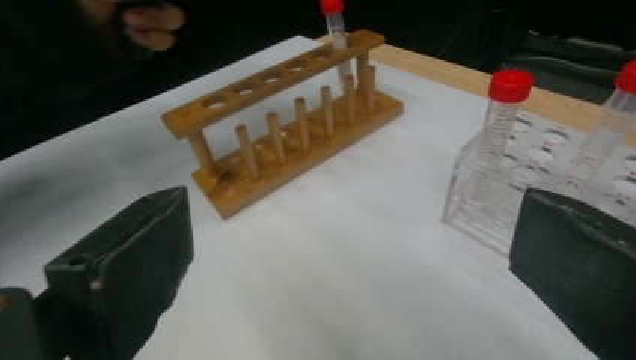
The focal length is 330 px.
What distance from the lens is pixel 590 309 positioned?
68 millimetres

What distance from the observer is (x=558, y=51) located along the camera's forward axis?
5.601 feet

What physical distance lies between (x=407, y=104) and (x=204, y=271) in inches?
11.75

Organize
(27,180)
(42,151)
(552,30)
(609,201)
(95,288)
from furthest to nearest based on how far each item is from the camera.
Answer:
(552,30) → (42,151) → (27,180) → (609,201) → (95,288)

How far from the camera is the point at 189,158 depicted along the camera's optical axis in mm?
375

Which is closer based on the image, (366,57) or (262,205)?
(262,205)

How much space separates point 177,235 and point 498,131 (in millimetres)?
195

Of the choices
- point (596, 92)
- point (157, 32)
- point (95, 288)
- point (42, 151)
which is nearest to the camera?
point (95, 288)

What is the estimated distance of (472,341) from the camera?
0.669 feet

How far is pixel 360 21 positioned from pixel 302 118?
1431mm

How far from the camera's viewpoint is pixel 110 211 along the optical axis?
32.3 centimetres

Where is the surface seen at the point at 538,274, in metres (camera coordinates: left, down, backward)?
(-0.053, 0.023, -0.078)

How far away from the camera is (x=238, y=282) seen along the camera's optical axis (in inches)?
9.91

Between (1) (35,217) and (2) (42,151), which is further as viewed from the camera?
(2) (42,151)

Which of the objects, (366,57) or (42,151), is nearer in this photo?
(366,57)

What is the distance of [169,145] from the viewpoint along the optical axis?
400 millimetres

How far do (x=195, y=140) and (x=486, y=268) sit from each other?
0.840 ft

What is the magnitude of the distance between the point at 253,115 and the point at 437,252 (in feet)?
0.941

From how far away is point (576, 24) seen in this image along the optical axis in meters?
1.727

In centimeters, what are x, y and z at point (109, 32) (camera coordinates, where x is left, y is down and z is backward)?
(17.6, -12.5, -27.4)

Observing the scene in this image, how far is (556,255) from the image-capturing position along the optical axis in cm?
7.3

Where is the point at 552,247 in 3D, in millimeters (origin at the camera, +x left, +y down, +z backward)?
(-53, 15, -74)

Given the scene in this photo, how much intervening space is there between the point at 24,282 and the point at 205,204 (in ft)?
0.509
